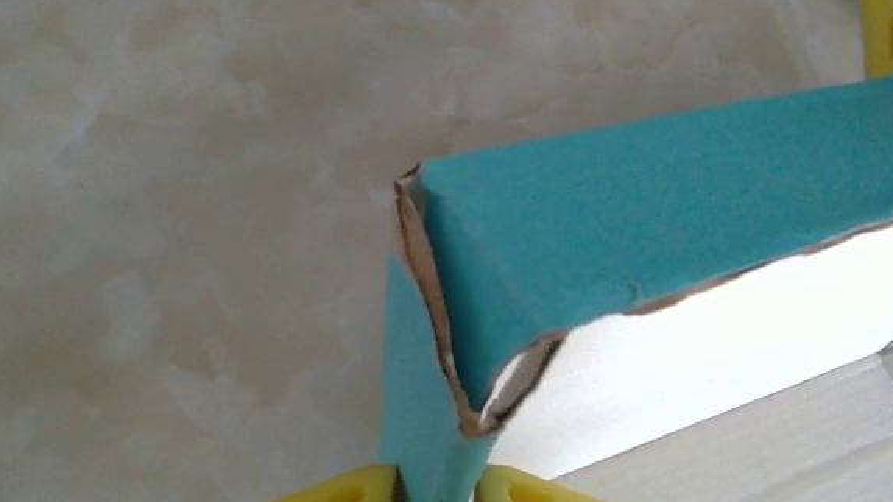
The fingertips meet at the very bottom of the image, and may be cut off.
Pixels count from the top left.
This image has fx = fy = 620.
Should the gripper go up or down in the onboard camera view so it's aimed squarely at the paper box @ (645,220)? Tell me briefly. -> Up, in the camera frame.
Is the paper box @ (645,220) to the gripper's left or to its right? Tell me briefly. -> Right, as far as I can tell.
